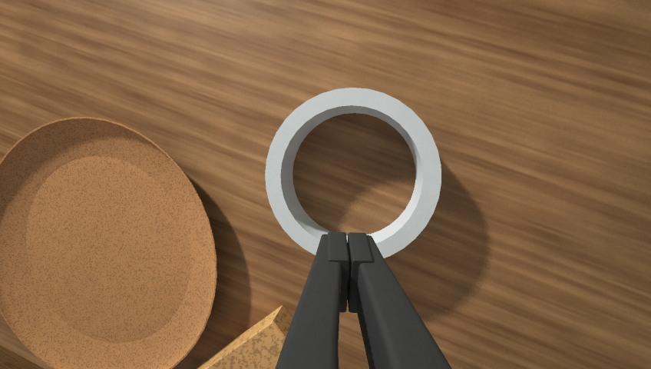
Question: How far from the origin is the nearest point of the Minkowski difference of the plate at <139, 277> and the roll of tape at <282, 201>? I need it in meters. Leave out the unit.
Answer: 0.046

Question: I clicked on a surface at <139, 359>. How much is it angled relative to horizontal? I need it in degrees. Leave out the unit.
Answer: 18

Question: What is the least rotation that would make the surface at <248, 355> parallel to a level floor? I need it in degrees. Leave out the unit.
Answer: 0

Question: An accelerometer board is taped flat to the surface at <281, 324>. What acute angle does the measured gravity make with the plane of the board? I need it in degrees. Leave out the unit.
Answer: 1

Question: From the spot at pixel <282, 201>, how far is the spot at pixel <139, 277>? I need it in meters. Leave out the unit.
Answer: 0.131

